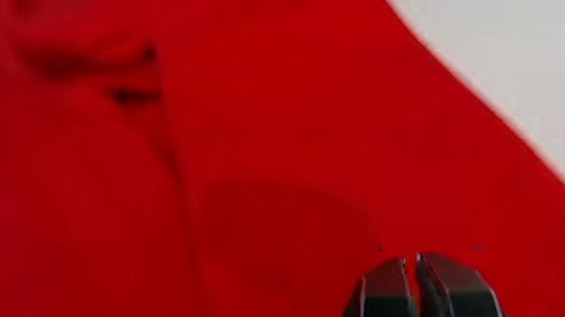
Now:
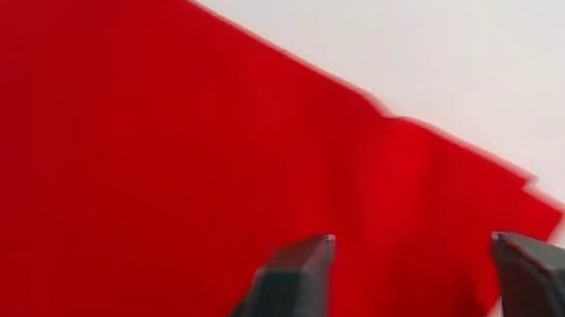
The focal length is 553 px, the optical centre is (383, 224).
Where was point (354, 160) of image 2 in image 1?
out of view
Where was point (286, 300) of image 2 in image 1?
on the gripper
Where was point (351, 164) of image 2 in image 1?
out of view
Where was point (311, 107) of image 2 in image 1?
out of view
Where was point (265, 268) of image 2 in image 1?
on the gripper
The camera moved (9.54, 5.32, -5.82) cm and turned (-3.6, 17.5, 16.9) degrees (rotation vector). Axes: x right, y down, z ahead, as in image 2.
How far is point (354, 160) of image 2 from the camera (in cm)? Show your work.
In image 1: out of view, so can't triangulate
Estimated depth ≈ 12.9 cm
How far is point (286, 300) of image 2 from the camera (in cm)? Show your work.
In image 1: it moves with the camera, so can't triangulate
Estimated depth ≈ 7.0 cm
